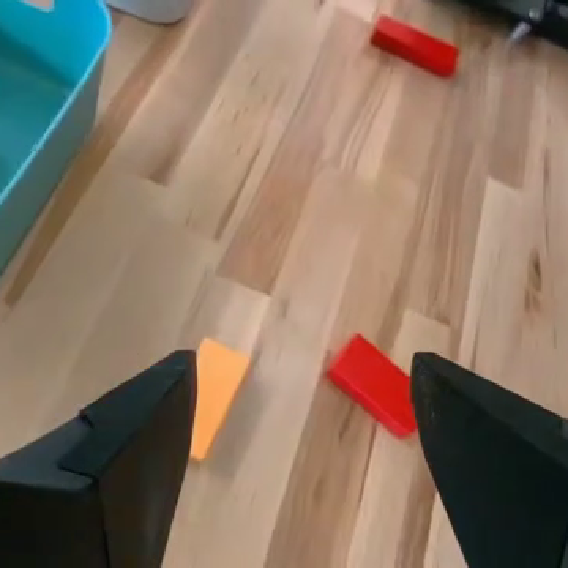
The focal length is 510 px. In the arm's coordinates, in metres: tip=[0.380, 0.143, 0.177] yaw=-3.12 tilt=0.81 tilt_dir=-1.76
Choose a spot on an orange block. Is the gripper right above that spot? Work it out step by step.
Orange block: at (215, 393)
Where the gripper would land: (213, 469)
Gap right in the picture ~ -0.003 m
Gap up in the picture ~ 0.037 m
Picture right, in the arm's axes = (cos(yaw), sin(yaw)) = (cos(-3.12), sin(-3.12)) = (-1.000, -0.022)
Picture up, in the arm's axes = (-sin(yaw), cos(yaw)) = (0.022, -1.000)
Move = gap right * picture right + gap up * picture up = -0.003 * (-1.000, -0.022) + 0.037 * (0.022, -1.000) = (0.004, -0.037) m
Goal = tip + move = (0.380, 0.143) + (0.004, -0.037) = (0.384, 0.106) m
Length of the move = sqrt(0.004**2 + (-0.037)**2) = 0.037 m
Lined up (within 0.02 m)? 0.037 >= 0.02, so no
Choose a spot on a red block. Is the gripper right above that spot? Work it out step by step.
Red block: at (377, 384)
Where the gripper would land: (213, 469)
Gap right in the picture ~ 0.093 m
Gap up in the picture ~ 0.048 m
Picture right, in the arm's axes = (cos(yaw), sin(yaw)) = (cos(-3.12), sin(-3.12)) = (-1.000, -0.022)
Picture up, in the arm's axes = (-sin(yaw), cos(yaw)) = (0.022, -1.000)
Move = gap right * picture right + gap up * picture up = 0.093 * (-1.000, -0.022) + 0.048 * (0.022, -1.000) = (-0.092, -0.050) m
Goal = tip + move = (0.380, 0.143) + (-0.092, -0.050) = (0.288, 0.093) m
Length of the move = sqrt((-0.092)**2 + (-0.050)**2) = 0.105 m
Lined up (within 0.02 m)? 0.105 >= 0.02, so no
